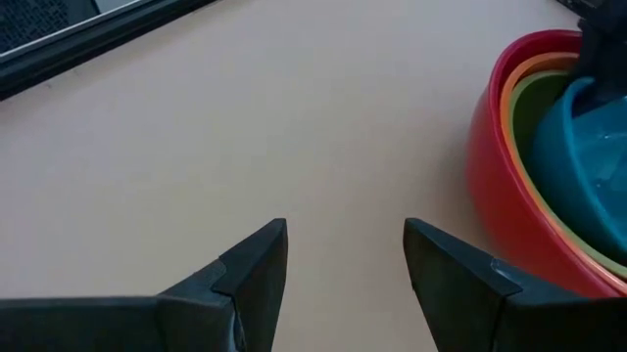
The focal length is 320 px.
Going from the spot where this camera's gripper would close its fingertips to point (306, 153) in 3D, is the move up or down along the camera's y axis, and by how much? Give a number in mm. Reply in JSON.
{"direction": "up", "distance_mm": 44}

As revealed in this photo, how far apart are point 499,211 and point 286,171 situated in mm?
176

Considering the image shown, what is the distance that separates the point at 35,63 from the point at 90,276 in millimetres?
197

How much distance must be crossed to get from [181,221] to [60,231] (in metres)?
0.085

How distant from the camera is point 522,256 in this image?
0.741 feet

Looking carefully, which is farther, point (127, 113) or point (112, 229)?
point (127, 113)

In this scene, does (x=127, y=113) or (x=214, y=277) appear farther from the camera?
(x=127, y=113)

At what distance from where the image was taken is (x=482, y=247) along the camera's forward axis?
0.984 ft

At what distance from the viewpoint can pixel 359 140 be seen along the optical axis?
1.070 feet

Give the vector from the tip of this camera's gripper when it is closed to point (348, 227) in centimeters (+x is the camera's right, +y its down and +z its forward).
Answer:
(1.8, 2.3, 17.1)

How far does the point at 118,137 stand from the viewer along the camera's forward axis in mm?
274

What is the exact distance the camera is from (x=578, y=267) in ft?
0.640

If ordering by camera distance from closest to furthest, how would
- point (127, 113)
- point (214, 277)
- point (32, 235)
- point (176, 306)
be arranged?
1. point (176, 306)
2. point (214, 277)
3. point (32, 235)
4. point (127, 113)

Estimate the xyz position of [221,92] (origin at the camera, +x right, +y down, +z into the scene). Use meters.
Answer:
(-0.094, -0.087, 0.317)

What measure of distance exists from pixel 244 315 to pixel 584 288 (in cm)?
23.1

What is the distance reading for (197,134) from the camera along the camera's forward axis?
29.0cm

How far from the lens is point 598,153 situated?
0.274m

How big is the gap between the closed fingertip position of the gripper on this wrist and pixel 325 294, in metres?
0.159

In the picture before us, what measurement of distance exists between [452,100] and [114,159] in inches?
14.29

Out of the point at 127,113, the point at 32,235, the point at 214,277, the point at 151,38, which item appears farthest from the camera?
the point at 151,38

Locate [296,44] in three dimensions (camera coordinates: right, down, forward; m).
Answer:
(-0.023, -0.158, 0.369)

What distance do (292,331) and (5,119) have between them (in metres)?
0.291

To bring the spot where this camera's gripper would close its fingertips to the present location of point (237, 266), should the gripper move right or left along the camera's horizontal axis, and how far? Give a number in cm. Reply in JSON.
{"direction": "left", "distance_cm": 2.8}

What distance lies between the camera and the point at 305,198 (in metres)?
0.285

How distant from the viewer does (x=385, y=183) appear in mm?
310

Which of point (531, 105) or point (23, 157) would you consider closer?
point (23, 157)

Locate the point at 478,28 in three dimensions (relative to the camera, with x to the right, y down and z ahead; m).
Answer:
(0.239, -0.222, 0.462)
